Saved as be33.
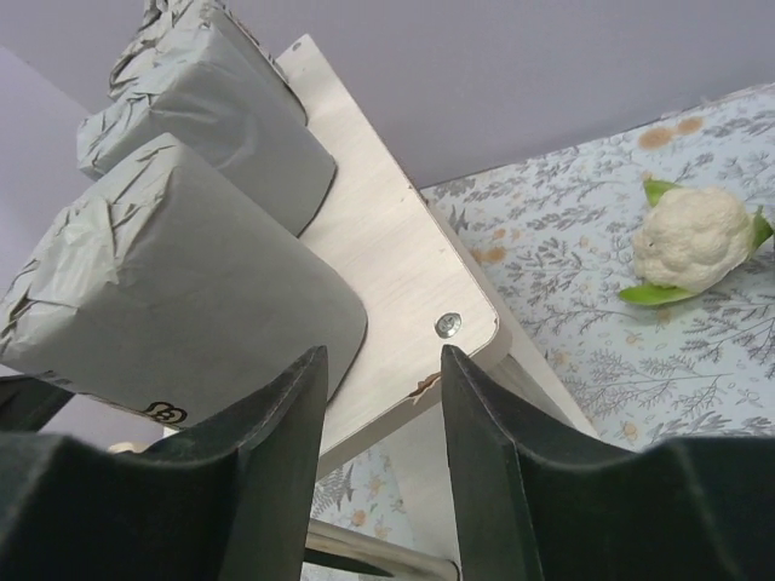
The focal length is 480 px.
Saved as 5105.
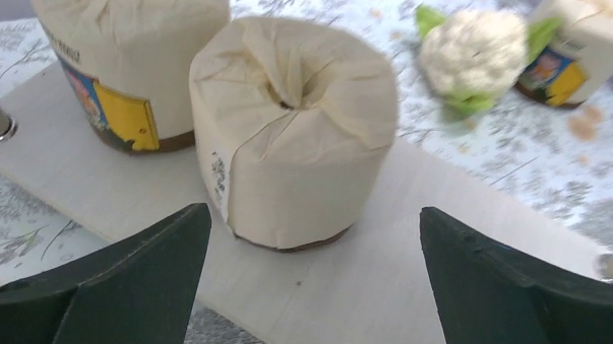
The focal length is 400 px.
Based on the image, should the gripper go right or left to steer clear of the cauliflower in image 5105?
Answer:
left
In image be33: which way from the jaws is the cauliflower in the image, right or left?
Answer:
right
